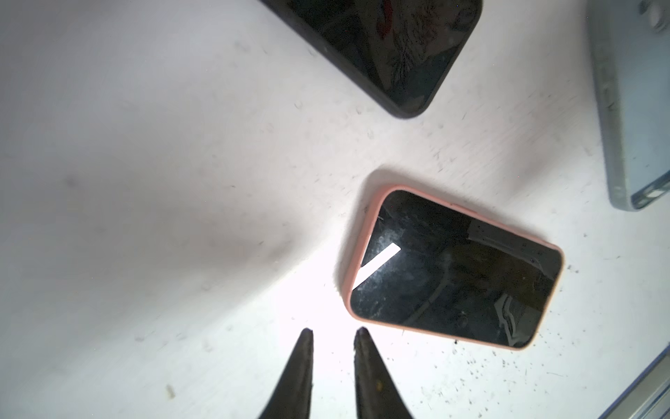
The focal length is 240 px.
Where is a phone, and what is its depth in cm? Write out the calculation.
Pixel: (445, 274)
Edges: (433, 333), (474, 211)
Span in the image = sqrt((474 - 433)^2 + (333 - 211)^2) = 129 px
True span: about 7.5 cm
Depth = focal length * true span / span in the image = 240 * 7.5 / 129 = 14.0 cm
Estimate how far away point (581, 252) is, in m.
0.179
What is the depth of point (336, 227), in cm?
13.0
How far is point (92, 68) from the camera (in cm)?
9.3
